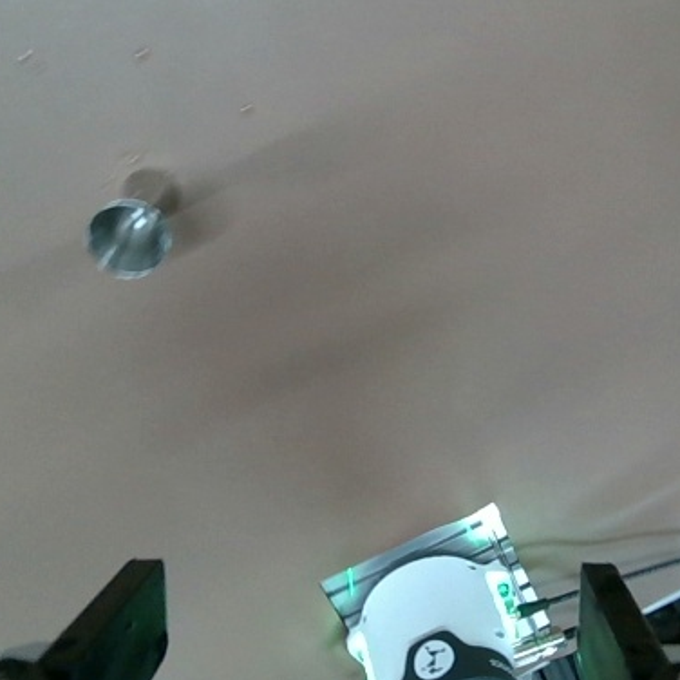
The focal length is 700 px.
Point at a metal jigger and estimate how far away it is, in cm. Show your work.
Position in the image: (131, 236)
Edges: (113, 202), (169, 251)
Size in pixels = sqrt((169 - 113)**2 + (251 - 202)**2) = 74 px
Real size ~ 4.4 cm
Distance = focal length * real size / size in pixels = 700 * 4.4 / 74 = 41.6 cm
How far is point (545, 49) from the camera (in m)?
0.555
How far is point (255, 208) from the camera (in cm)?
55.5
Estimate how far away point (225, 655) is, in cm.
72.7
